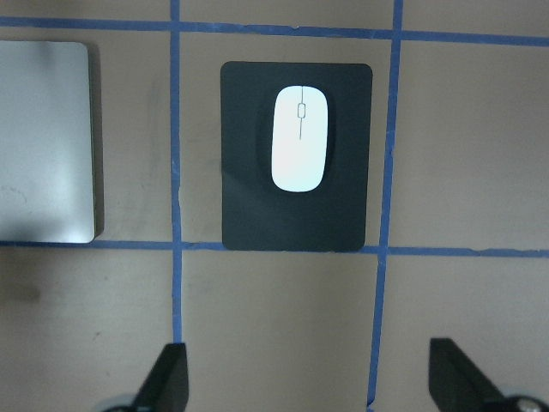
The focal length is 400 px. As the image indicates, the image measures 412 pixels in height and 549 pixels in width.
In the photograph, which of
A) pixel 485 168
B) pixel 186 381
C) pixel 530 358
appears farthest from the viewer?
pixel 530 358

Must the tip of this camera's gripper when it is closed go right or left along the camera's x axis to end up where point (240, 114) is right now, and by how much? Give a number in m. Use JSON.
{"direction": "left", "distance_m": 0.054}

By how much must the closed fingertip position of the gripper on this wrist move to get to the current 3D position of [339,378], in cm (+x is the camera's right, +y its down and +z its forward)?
(6.3, 15.7, 33.0)

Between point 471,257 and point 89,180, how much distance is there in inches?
17.58

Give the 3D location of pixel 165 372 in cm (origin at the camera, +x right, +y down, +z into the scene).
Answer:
(-3.6, 5.2, 12.3)

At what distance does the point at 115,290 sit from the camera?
18.16 inches

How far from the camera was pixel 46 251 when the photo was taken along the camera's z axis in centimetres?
45.1

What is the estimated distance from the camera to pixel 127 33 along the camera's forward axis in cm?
41.8

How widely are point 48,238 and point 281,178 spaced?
269mm

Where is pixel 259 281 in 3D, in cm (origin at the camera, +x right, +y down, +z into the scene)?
(-2.4, 9.1, 46.6)

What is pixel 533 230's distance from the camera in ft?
1.536

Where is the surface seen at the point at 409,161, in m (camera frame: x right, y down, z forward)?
(0.147, -0.047, 0.450)

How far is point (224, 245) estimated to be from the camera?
0.458 meters

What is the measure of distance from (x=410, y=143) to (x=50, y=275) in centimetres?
43.8

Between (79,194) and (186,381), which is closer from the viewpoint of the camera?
(186,381)

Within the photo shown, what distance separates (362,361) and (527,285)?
0.221 meters

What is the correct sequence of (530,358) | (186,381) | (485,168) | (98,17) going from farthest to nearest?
(530,358) > (485,168) > (98,17) > (186,381)

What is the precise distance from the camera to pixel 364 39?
428 millimetres

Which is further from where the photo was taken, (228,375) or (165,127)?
(228,375)

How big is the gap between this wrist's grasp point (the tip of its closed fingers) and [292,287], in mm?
312

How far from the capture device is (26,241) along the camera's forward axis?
448mm

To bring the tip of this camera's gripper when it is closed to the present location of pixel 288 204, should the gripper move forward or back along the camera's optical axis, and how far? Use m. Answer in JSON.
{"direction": "forward", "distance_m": 0.293}

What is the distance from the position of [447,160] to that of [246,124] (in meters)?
0.231

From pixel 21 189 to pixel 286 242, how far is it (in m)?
0.299

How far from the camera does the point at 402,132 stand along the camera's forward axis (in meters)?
0.445

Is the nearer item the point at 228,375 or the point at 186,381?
the point at 186,381

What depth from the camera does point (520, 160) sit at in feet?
1.490
